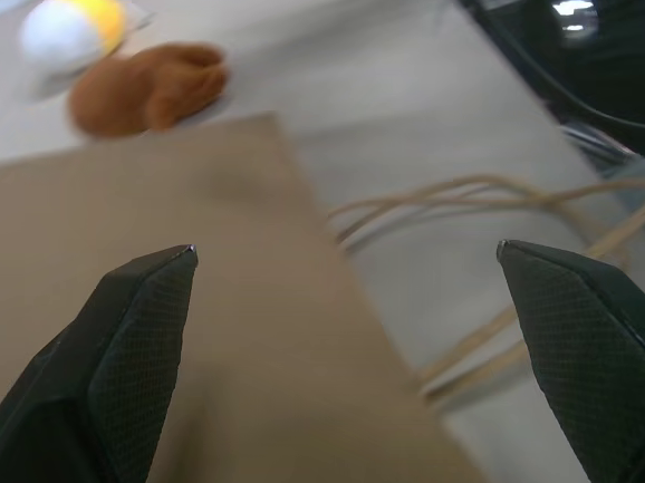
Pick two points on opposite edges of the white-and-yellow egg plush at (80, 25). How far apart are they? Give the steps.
Real span ~ 9.5 cm
Edges: (23, 54), (122, 4)
Apparent span = sqrt((122 - 23)**2 + (54 - 4)**2) = 111 px
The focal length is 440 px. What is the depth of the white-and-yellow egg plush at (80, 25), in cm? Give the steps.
Distance from the camera = focal length * real span / apparent span = 440 * 9.5 / 111 = 37.7 cm
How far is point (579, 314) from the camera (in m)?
0.072
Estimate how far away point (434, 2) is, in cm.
29.1
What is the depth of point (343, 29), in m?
0.303
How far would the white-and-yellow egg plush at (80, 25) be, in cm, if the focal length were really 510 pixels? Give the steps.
Distance from the camera = focal length * real span / apparent span = 510 * 9.5 / 111 = 43.6 cm
